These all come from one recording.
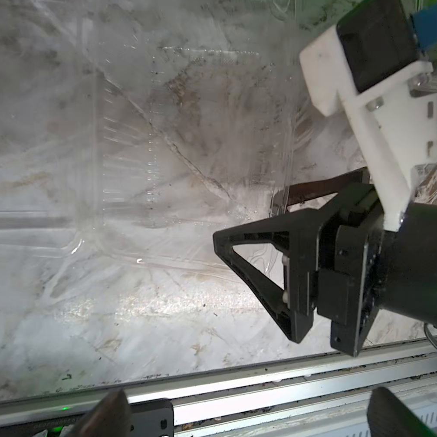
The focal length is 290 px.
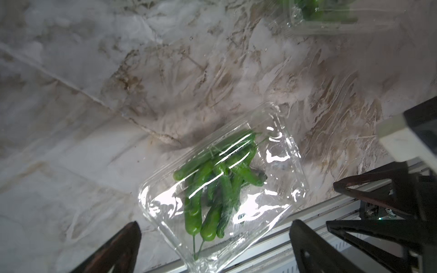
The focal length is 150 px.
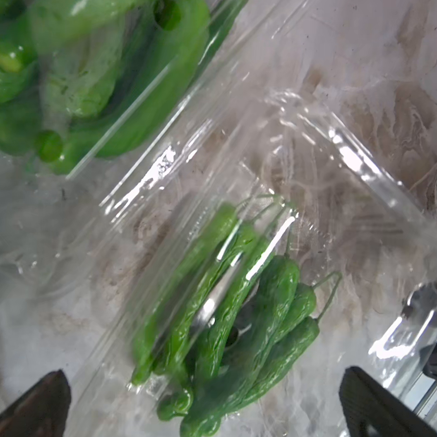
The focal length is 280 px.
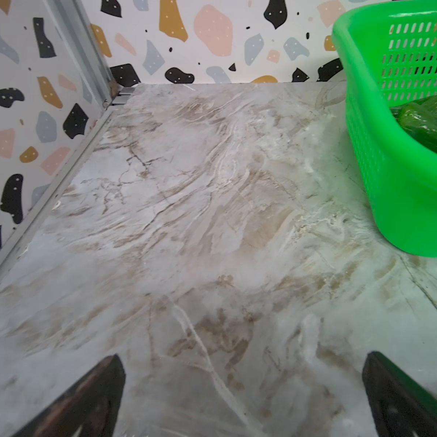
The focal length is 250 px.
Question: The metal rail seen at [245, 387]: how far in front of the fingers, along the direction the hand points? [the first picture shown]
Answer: I'd say 6.1 inches.

